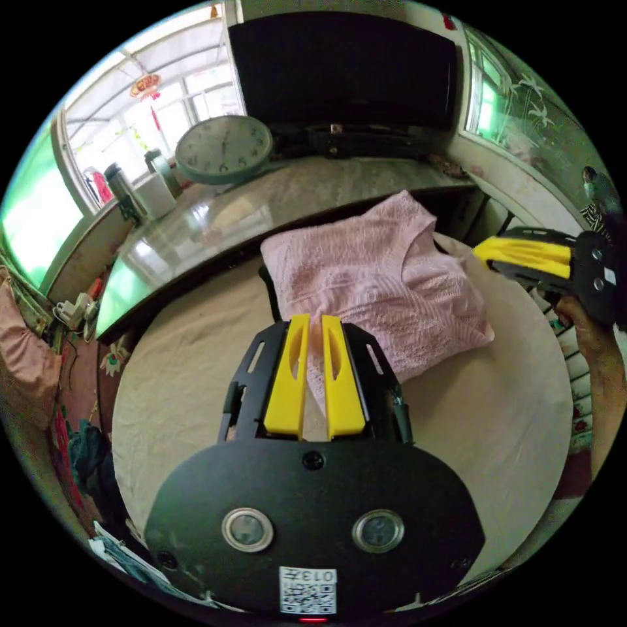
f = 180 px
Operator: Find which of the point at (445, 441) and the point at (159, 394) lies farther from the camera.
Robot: The point at (159, 394) sits farther back.
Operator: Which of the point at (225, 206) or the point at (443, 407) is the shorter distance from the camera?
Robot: The point at (443, 407) is nearer the lens.
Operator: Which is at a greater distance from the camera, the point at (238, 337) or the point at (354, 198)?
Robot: The point at (354, 198) lies farther out.
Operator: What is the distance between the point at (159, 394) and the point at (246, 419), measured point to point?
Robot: 34.5cm
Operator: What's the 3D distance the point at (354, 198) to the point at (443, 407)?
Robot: About 48.3cm apart.
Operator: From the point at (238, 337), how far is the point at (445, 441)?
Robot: Somewhere around 38.2cm.
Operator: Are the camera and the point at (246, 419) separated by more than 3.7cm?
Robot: Yes
